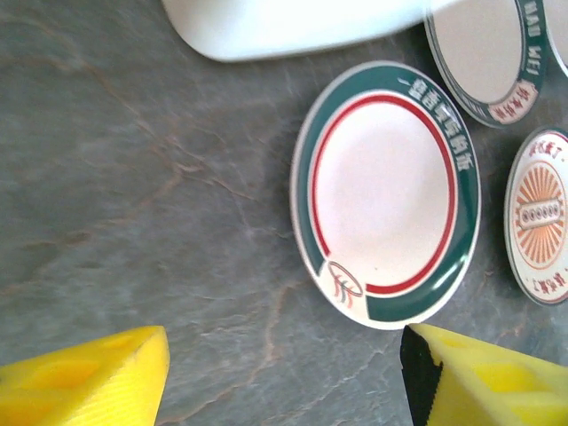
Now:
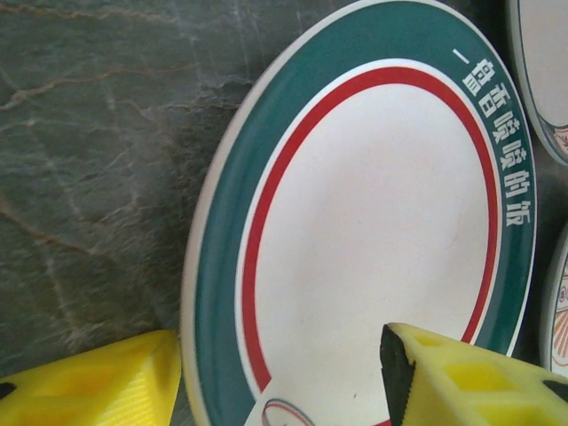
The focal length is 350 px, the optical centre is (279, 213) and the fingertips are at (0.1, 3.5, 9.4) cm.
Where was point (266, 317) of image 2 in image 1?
[324, 222]
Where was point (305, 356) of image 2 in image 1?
[346, 243]
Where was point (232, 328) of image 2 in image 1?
[310, 225]
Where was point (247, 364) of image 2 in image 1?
[318, 242]
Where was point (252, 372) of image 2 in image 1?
[321, 246]
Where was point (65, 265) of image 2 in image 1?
[242, 204]
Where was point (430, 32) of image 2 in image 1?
[382, 76]
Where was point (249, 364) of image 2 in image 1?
[320, 242]
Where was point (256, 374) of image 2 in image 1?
[323, 248]
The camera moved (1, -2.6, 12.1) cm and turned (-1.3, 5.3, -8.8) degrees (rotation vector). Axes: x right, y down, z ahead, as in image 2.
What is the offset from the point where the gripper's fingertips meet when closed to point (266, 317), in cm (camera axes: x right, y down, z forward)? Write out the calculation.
Match in image 1: (324, 222)
Lens distortion: small
Corrected for the turn = (324, 222) rotated by (1.3, -5.3, 8.8) degrees = (290, 218)
Shift in y = 218 - 317 = -99 px
Pixels from centre = 218 - 213 = 5 px
Depth = (focal length * move down - pixels from centre * move ahead) / shift = (350 * (-2.6) - 5 * 12.1) / (-99) = (-910 - 60.5) / (-99) = -970.5 / (-99) = 9.8 cm
Right of the camera = (x - centre x) * depth / focal length = (266 - 279) * 9.8 / 350 = -0.4 cm
Down from the camera = (y - centre y) * depth / focal length = (317 - 213) * 9.8 / 350 = 2.9 cm
Offset = (right, down, depth) - fingertips = (-0.4, 2.9, 9.8) - (0.1, 3.5, 9.4) = (-0.5, -0.6, 0.4) cm
Would closing now pinch that exact spot? maybe
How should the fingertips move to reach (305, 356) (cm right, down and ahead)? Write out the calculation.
Match in image 1: (346, 243)
Lens distortion: small
Corrected for the turn = (346, 243) rotated by (1.3, -5.3, 8.8) degrees = (308, 242)
Shift in y = 242 - 356 = -114 px
Pixels from centre = 242 - 213 = 29 px
Depth = (focal length * move down - pixels from centre * move ahead) / shift = (350 * (-2.6) - 29 * 12.1) / (-114) = (-910 - 350.9) / (-114) = -1260.9 / (-114) = 11.1 cm
Right of the camera = (x - centre x) * depth / focal length = (305 - 279) * 11.1 / 350 = 0.8 cm
Down from the camera = (y - centre y) * depth / focal length = (356 - 213) * 11.1 / 350 = 4.5 cm
Offset = (right, down, depth) - fingertips = (0.8, 4.5, 11.1) - (0.1, 3.5, 9.4) = (0.7, 1.0, 1.7) cm
Would closing now pinch that exact spot? maybe
